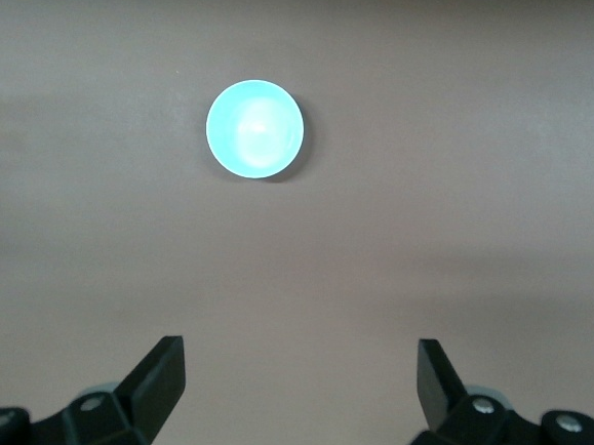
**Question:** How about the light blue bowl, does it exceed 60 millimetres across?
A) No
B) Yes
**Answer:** B)

